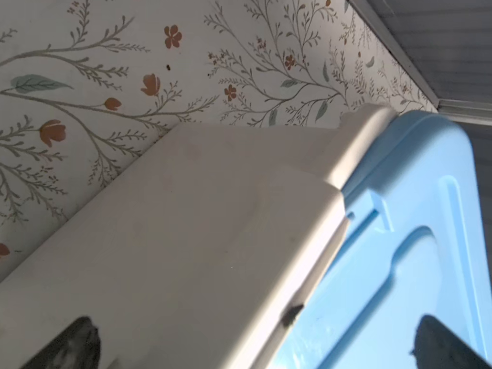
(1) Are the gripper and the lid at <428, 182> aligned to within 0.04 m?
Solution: No.
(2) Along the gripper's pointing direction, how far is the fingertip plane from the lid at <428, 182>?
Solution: 1.8 in.
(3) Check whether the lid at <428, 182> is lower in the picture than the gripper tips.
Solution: No.
